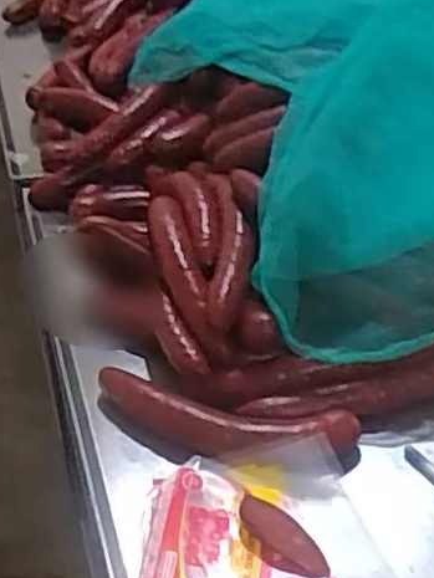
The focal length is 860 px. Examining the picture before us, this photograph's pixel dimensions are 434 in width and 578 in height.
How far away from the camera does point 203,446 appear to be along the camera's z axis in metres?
0.807

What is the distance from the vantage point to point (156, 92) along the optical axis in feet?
3.842

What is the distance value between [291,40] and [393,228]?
33.1 centimetres

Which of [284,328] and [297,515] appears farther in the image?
[284,328]

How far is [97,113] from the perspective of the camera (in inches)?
48.13

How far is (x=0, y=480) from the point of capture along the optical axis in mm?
1742

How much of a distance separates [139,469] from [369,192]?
362 mm

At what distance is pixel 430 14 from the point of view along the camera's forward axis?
1060mm

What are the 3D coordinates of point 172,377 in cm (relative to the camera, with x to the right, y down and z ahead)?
(-4.6, 9.1, 87.5)

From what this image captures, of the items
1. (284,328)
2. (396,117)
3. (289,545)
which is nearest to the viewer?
(289,545)

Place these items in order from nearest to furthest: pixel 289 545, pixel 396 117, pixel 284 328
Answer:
pixel 289 545
pixel 284 328
pixel 396 117

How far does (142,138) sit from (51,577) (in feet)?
2.933

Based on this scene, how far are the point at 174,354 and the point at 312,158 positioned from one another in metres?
0.241

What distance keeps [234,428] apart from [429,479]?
19.3cm

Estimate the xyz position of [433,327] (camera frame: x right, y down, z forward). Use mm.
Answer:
(213, 39, 850)

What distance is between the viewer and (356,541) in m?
0.733

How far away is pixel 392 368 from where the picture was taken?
0.851m

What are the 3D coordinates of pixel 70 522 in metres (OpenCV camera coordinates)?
(-0.288, 0.457, 1.641)

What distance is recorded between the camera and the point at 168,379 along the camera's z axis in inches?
34.66

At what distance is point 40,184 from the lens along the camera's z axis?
1.144m

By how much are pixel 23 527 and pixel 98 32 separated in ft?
2.982
